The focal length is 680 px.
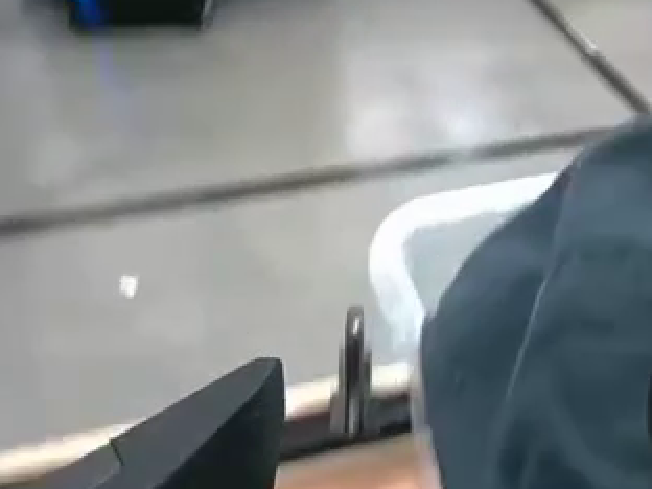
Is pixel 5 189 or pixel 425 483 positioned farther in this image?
pixel 5 189

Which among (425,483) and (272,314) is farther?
(272,314)

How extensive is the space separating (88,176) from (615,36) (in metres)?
2.074

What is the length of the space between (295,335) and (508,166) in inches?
35.98

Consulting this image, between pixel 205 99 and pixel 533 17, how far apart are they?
1439 mm

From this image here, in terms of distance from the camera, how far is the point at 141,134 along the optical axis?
2.227 meters

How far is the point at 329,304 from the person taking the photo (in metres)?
1.655

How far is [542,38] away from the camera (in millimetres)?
2691

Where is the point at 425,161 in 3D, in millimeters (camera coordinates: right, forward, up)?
(312, 2085, 253)

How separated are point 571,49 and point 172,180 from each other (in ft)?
5.367

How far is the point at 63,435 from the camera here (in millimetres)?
1420

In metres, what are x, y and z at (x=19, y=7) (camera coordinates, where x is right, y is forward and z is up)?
(-1.198, 2.916, 0.938)

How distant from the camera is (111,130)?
224.9 cm

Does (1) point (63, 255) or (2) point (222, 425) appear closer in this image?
(2) point (222, 425)

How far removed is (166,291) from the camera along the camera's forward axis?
1.715 metres

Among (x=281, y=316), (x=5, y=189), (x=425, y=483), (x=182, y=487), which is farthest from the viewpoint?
(x=5, y=189)

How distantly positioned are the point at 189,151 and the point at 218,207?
30.1 centimetres

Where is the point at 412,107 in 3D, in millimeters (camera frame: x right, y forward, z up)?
(304, 2329, 467)

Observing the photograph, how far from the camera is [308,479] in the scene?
34.4cm

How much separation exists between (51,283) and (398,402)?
61.34 inches

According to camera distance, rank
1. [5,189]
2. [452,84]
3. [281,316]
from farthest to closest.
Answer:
[452,84], [5,189], [281,316]

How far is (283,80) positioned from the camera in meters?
2.478

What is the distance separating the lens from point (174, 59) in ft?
8.511
